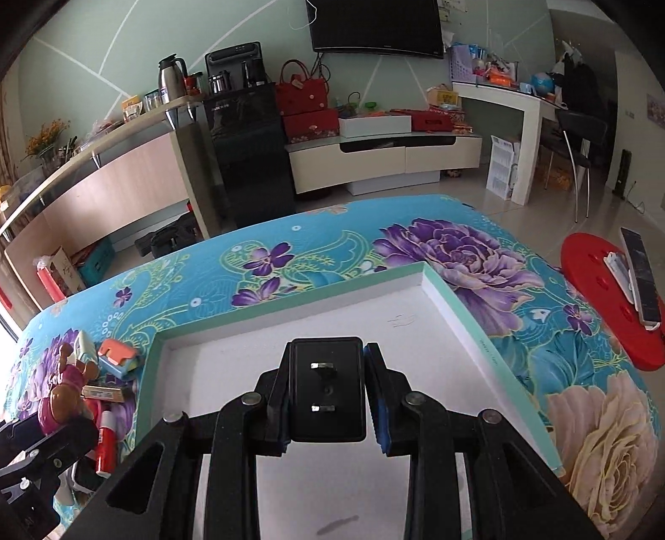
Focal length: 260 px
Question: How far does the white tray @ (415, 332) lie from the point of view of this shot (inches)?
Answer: 8.9 in

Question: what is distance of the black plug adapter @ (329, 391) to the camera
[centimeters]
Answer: 8.5 cm

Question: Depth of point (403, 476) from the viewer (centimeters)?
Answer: 13.0 cm

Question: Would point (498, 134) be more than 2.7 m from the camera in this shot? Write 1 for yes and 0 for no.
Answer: 0

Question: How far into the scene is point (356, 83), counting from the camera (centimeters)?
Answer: 134.0 cm

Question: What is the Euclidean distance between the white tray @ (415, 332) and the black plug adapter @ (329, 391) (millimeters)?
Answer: 163 mm

